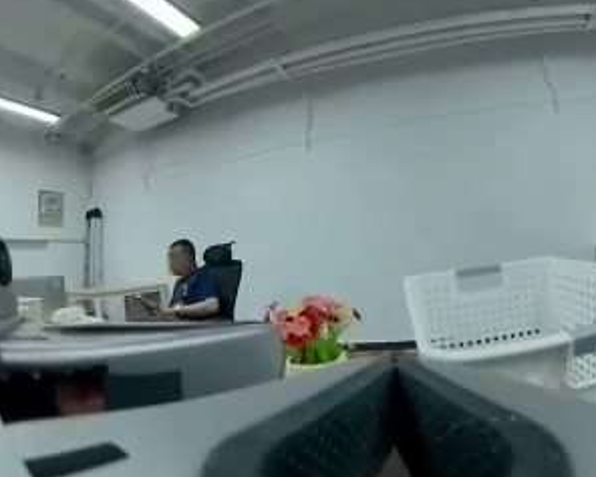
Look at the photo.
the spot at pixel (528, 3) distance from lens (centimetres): 173
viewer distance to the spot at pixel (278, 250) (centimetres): 323
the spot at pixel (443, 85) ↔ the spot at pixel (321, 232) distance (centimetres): 186
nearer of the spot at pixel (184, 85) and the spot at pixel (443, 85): spot at pixel (443, 85)
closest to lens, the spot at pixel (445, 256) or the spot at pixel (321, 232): spot at pixel (445, 256)
